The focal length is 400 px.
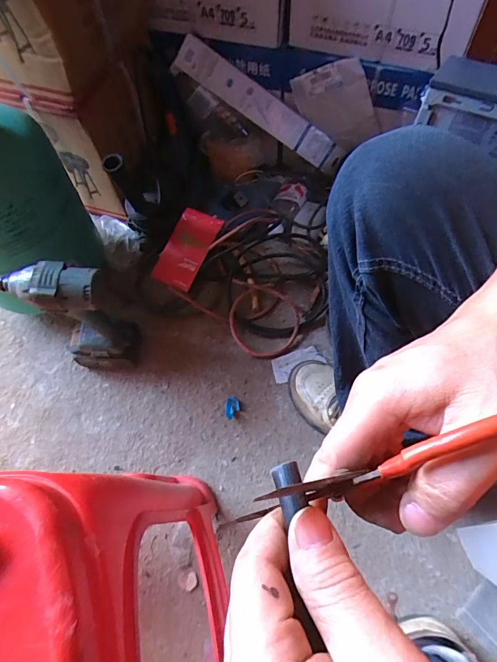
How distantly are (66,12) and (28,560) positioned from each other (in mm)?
695

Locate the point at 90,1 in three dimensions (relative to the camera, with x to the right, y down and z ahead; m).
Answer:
(-0.235, -0.492, 0.594)

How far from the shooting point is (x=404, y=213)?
287 mm

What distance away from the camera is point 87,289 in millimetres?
532

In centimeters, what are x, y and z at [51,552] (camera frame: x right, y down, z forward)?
(-10.9, 12.2, 22.0)

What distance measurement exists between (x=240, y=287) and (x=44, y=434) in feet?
1.43

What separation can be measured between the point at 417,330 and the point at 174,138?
0.70 meters

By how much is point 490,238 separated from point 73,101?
0.67 m

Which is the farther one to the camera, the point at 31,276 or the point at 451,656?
the point at 31,276

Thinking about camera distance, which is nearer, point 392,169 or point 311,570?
point 311,570

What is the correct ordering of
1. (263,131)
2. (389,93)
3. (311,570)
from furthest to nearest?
(263,131)
(389,93)
(311,570)

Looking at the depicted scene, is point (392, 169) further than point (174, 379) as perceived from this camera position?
No

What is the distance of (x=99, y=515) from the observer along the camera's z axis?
0.898 feet

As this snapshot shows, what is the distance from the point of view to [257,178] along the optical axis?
889 mm

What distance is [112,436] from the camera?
674mm

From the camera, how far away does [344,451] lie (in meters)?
0.19

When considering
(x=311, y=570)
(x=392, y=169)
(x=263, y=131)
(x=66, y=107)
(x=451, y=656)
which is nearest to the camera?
(x=311, y=570)

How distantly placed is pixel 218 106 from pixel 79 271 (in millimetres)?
502

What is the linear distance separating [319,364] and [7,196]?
0.53m

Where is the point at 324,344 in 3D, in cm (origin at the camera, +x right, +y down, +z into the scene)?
(14.0, 2.4, 73.5)

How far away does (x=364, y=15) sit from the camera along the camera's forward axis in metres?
0.65

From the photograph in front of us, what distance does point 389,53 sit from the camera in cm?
68.9

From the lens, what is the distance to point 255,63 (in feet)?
2.53
